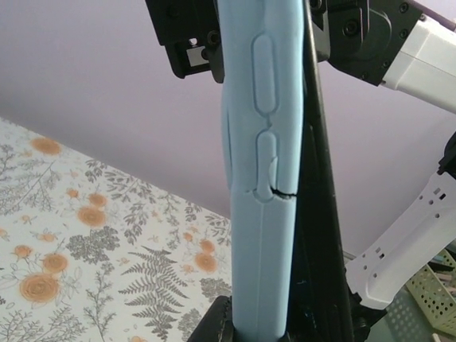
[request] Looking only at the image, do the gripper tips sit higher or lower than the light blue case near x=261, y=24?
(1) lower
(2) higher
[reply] 1
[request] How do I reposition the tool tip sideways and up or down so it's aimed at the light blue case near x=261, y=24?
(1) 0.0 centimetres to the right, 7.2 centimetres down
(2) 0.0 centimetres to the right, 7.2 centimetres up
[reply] 2
